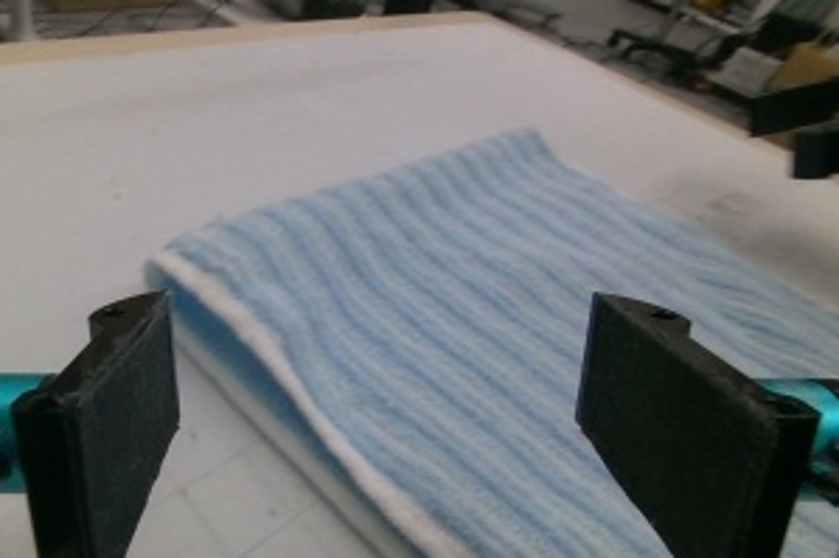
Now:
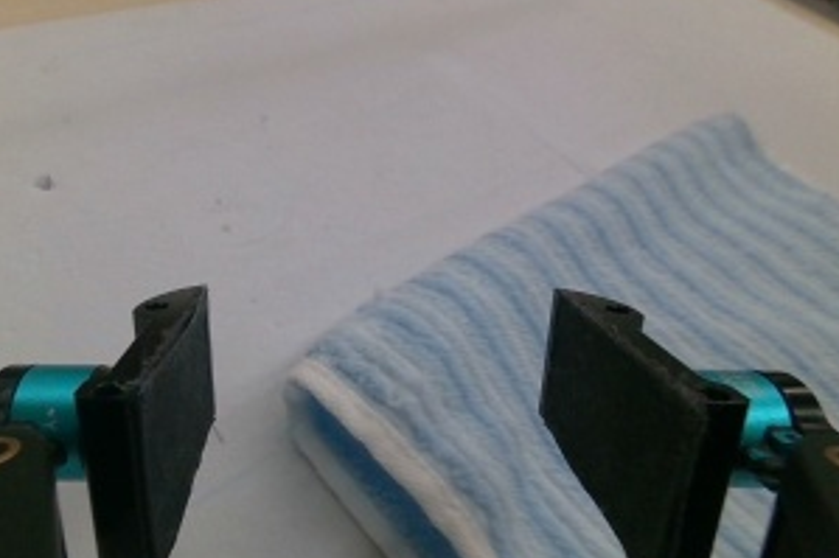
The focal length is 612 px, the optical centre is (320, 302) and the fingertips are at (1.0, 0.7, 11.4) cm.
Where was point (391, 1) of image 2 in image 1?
[268, 59]
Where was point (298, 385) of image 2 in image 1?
[158, 268]
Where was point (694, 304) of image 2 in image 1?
[479, 242]
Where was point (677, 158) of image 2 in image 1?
[478, 153]
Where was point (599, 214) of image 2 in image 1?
[406, 182]
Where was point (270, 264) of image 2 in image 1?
[151, 218]
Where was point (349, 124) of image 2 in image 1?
[223, 135]
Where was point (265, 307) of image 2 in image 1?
[143, 243]
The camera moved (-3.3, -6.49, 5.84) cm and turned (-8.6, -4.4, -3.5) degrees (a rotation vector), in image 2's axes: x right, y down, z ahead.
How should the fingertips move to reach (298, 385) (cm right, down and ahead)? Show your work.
In image 1: (158, 268)
Lens distortion: small
Without the rotation = (158, 268) rotated by (8.6, 4.4, 3.5) degrees = (210, 167)
Shift in y = 167 - 385 = -218 px
Pixels from centre = 167 - 302 = -135 px
Depth = (focal length * move down - pixels from centre * move ahead) / shift = (612 * (-6.49) - (-135) * 5.84) / (-218) = (-3971.88 - (-788.4)) / (-218) = -3183.48 / (-218) = 14.6 cm
Right of the camera = (x - centre x) * depth / focal length = (298 - 320) * 14.6 / 612 = -0.5 cm
Down from the camera = (y - centre y) * depth / focal length = (385 - 302) * 14.6 / 612 = 2.0 cm
From the fingertips = (right, down, depth) - fingertips = (-0.5, 2.0, 14.6) - (1.0, 0.7, 11.4) = (-1.5, 1.3, 3.2) cm
Between the fingers? no
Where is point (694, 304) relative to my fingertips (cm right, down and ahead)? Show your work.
In image 1: (479, 242)
Lens distortion: small
Without the rotation = (479, 242) rotated by (8.6, 4.4, 3.5) degrees = (542, 156)
Shift in x = 542 - 694 = -152 px
Pixels from centre = 542 - 320 = 222 px
Depth = (focal length * move right - pixels from centre * move ahead) / shift = (612 * (-3.3) - 222 * 5.84) / (-152) = (-2019.6 - 1296.48) / (-152) = -3316.08 / (-152) = 21.8 cm
Right of the camera ~ 13.5 cm
Down from the camera ~ 0.0 cm
From the fingertips = (right, down, depth) - fingertips = (13.5, 0.0, 21.8) - (1.0, 0.7, 11.4) = (12.5, -0.7, 10.4) cm
Between the fingers? no
